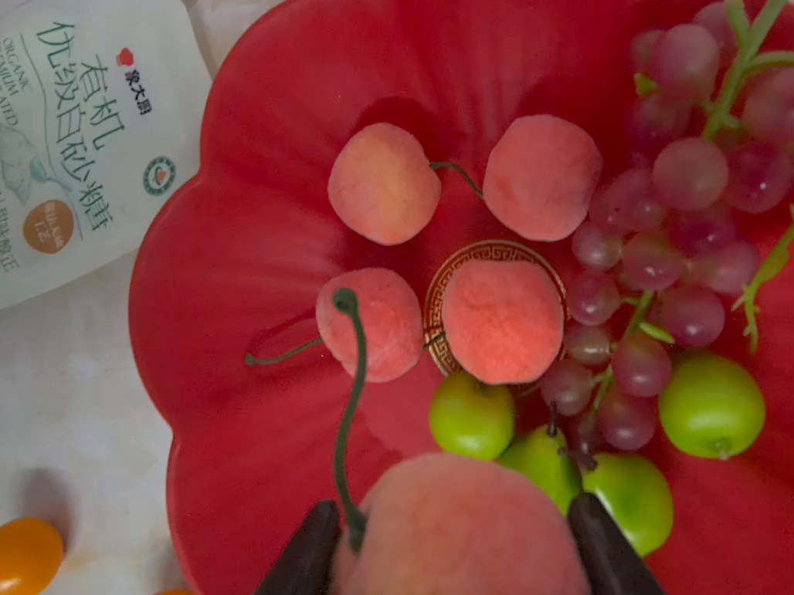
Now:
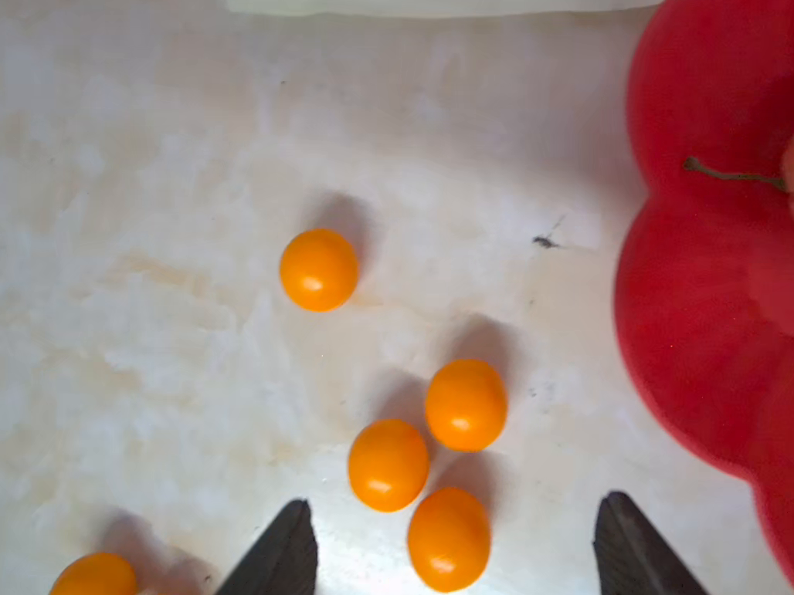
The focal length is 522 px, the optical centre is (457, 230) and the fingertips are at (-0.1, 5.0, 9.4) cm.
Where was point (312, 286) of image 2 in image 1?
[4, 586]
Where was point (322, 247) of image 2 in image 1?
[5, 545]
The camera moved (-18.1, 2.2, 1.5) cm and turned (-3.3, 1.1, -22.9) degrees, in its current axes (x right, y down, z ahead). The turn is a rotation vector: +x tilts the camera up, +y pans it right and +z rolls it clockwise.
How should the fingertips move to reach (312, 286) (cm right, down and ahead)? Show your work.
In image 1: (4, 586)
Lens distortion: small
Without the rotation = (4, 586) rotated by (3.3, -1.1, 22.9) degrees = (-98, 349)
Parallax in x = -98 − 312 = -410 px
Pixels from centre = -98 − 457 = -555 px
Depth = (focal length × move right − pixels from centre × move ahead) / parallax = (522 × (-18.1) − (-555) × 1.5) / (-410) = (-9448.2 − (-832.5)) / (-410) = -8615.7 / (-410) = 21.0 cm
Right of the camera ≈ -5.8 cm
Down from the camera ≈ 2.1 cm
From the fingertips = (right, down, depth) − fingertips = (-5.8, 2.1, 21.0) − (-0.1, 5.0, 9.4) = (-5.7, -2.9, 11.6) cm
Between the fingers? no
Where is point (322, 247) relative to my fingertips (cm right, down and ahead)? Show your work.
In image 1: (5, 545)
Lens distortion: small
Without the rotation = (5, 545) rotated by (3.3, -1.1, 22.9) degrees = (-84, 313)
Parallax in x = -84 − 322 = -406 px
Pixels from centre = -84 − 457 = -541 px
Depth = (focal length × move right − pixels from centre × move ahead) / parallax = (522 × (-18.1) − (-541) × 1.5) / (-406) = (-9448.2 − (-811.5)) / (-406) = -8636.7 / (-406) = 21.3 cm
Right of the camera = (x − centre x) × depth / focal length = (322 − 457) × 21.3 / 522 = -5.5 cm
Down from the camera = (y − centre y) × depth / focal length = (247 − 230) × 21.3 / 522 = 0.7 cm
From the fingertips = (right, down, depth) − fingertips = (-5.5, 0.7, 21.3) − (-0.1, 5.0, 9.4) = (-5.4, -4.3, 11.9) cm
Between the fingers? no
